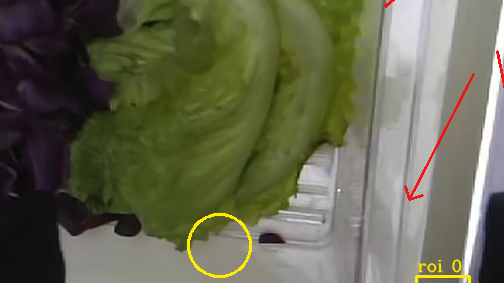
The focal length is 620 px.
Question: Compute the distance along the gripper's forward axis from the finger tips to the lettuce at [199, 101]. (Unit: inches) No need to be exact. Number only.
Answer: 3

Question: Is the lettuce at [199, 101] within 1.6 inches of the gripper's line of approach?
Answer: Yes.

